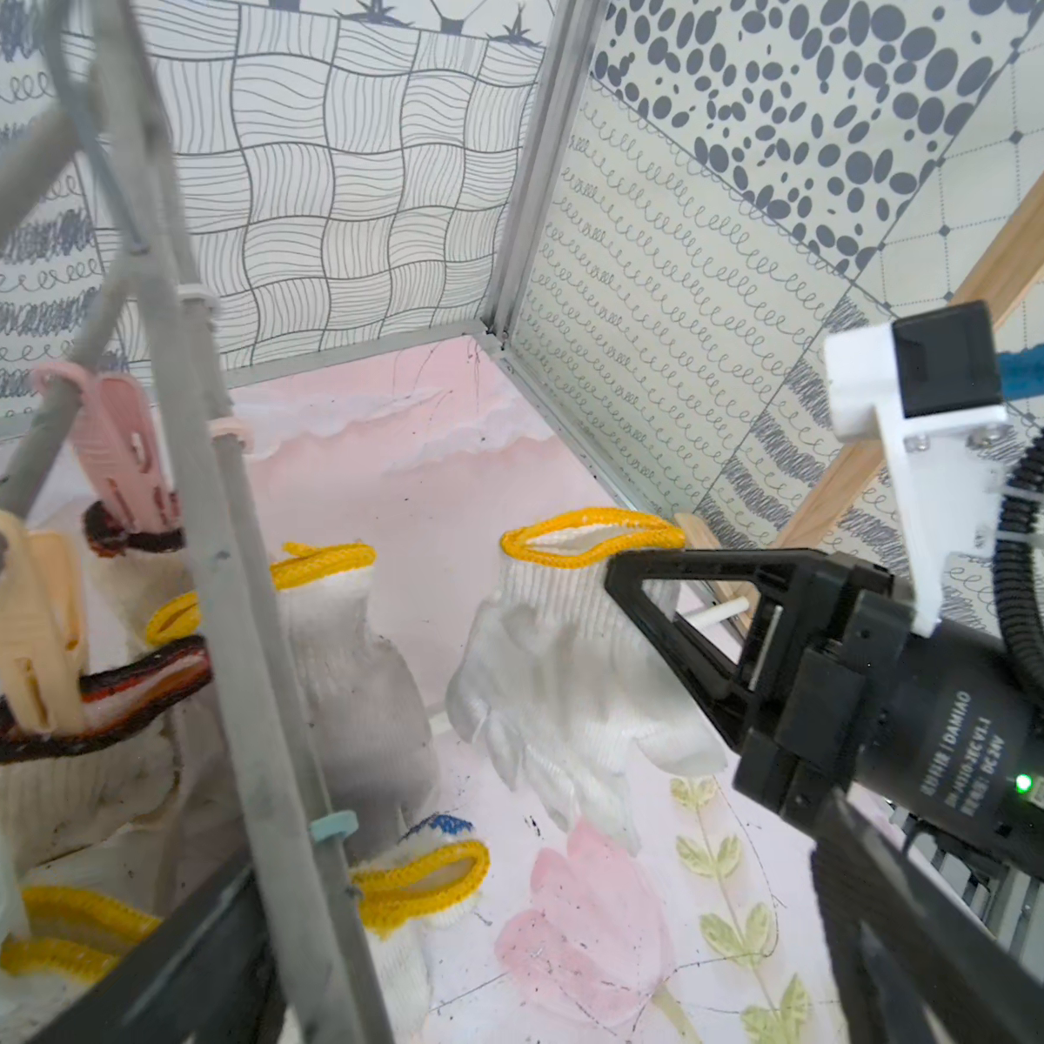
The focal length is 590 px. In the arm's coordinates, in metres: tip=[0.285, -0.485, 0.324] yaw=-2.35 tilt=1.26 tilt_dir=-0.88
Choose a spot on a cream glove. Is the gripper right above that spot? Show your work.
Cream glove: pixel (566, 690)
Spot straight below the gripper: (381, 1028)
Offset right in the image ~ 0.043 m
Offset up in the image ~ 0.099 m
Image right, in the arm's axes = (cos(yaw), sin(yaw)) = (cos(-2.35), sin(-2.35)) = (-0.703, -0.711)
Image up, in the arm's axes = (-sin(yaw), cos(yaw)) = (0.711, -0.703)
Move = offset right * image right + offset up * image up = 0.043 * (-0.703, -0.711) + 0.099 * (0.711, -0.703) = (0.040, -0.100) m
Goal = tip + move = (0.285, -0.485) + (0.040, -0.100) = (0.325, -0.585) m
Length of the move = sqrt(0.040**2 + (-0.100)**2) = 0.108 m
Lined up (within 0.02 m)? 0.108 >= 0.02, so no
